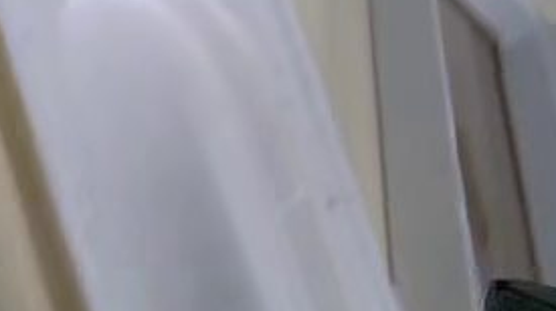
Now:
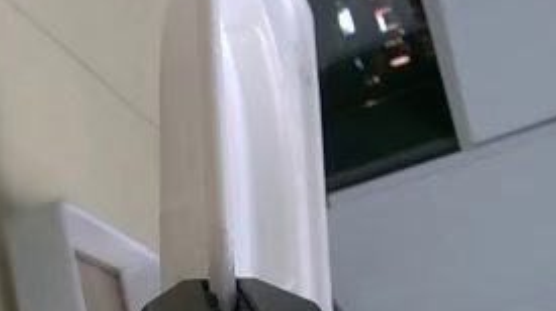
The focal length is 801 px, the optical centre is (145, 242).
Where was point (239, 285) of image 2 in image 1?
on the gripper
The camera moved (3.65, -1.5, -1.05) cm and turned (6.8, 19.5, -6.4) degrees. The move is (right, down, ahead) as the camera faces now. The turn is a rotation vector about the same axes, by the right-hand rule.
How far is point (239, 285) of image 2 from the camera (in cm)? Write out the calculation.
Same point in image 1: it moves with the camera, so can't triangulate
Depth by eye: about 9.6 cm
